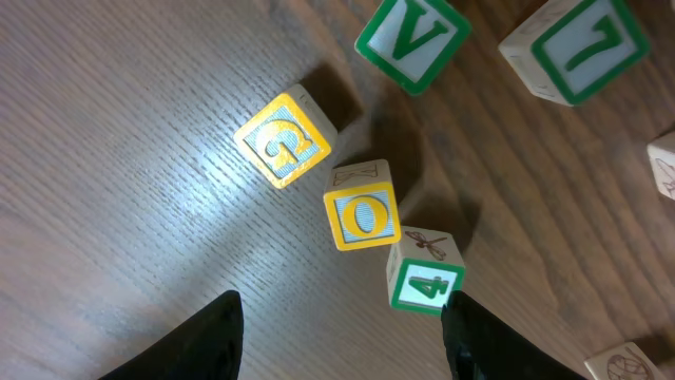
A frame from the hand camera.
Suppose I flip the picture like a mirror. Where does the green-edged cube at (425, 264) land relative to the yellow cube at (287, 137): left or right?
Left

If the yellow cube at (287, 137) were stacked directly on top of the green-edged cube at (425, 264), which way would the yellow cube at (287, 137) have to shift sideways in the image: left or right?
Right

